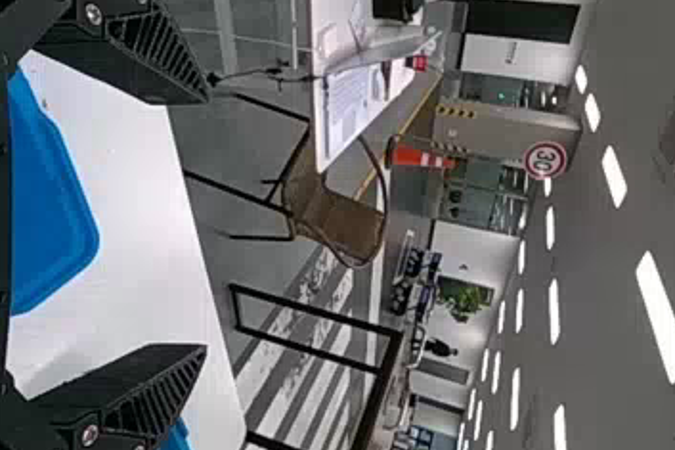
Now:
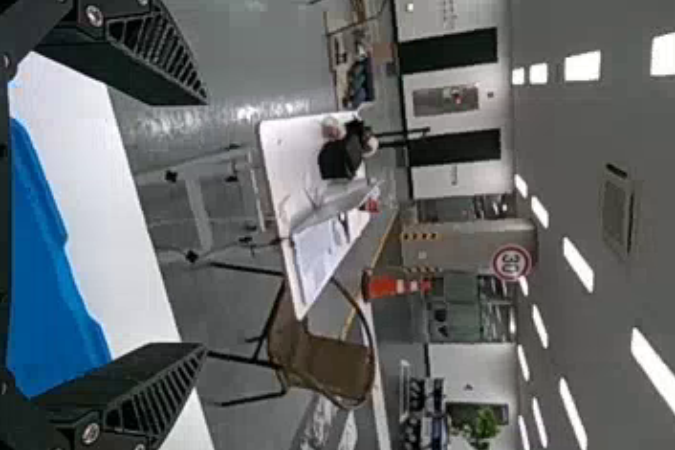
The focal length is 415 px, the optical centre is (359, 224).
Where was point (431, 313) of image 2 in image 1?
[446, 192]
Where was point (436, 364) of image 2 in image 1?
[439, 241]
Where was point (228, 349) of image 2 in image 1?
[242, 186]
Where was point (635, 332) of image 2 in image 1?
[647, 256]
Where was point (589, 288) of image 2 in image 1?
[617, 202]
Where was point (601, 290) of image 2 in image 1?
[629, 207]
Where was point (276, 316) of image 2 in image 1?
[295, 163]
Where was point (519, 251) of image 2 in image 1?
[556, 150]
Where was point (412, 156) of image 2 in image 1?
[471, 19]
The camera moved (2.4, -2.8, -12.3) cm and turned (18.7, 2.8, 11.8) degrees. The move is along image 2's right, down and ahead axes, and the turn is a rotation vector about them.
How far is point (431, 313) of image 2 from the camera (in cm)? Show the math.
Same point in image 1: (446, 192)
Lens distortion: small
With the camera's turn undone = (446, 192) rotated by (-18.7, -2.8, -11.8) degrees = (432, 313)
Disparity in x = 432 - 431 = 1 px, too small to triangulate
Depth by eye ~ 1111.1 cm
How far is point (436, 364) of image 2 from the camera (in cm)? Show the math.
Same point in image 1: (439, 241)
Lens distortion: small
With the camera's turn undone = (439, 241) rotated by (-18.7, -2.8, -11.8) degrees = (439, 366)
Disparity in x = 439 - 436 = 3 px, too small to triangulate
Depth by eye ~ 1035.2 cm
